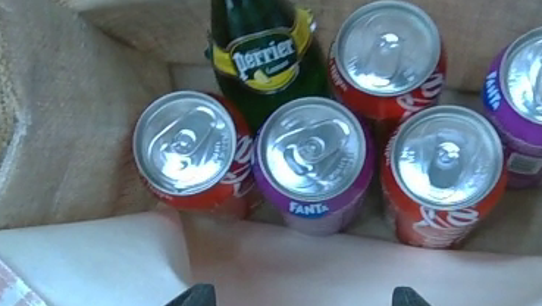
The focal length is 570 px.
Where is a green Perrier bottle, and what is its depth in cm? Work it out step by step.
Location: (246, 31)
Edge pixels: (209, 38), (293, 4)
Span in pixels = √((293 - 209)² + (38 - 4)²) = 91 px
Physical span ≈ 4.6 cm
Distance from the camera = focal length · physical span / span in pixels = 570 · 4.6 / 91 = 28.8 cm
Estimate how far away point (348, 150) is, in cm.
28.7
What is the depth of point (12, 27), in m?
0.218
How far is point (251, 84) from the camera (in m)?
0.304
